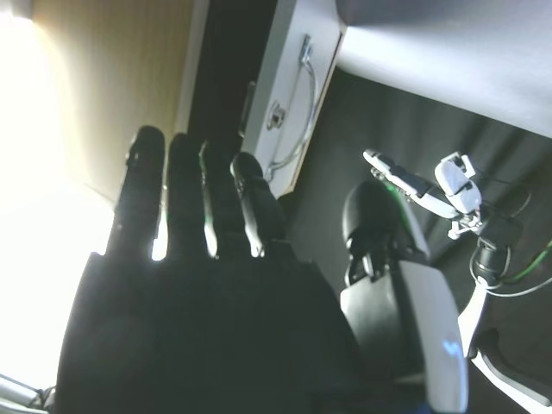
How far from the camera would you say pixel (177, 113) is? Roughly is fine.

24 centimetres

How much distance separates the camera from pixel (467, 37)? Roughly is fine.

30 centimetres

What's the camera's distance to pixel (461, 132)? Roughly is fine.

84 centimetres

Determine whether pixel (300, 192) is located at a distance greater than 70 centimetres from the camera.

yes

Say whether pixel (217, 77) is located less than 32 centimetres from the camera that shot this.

yes

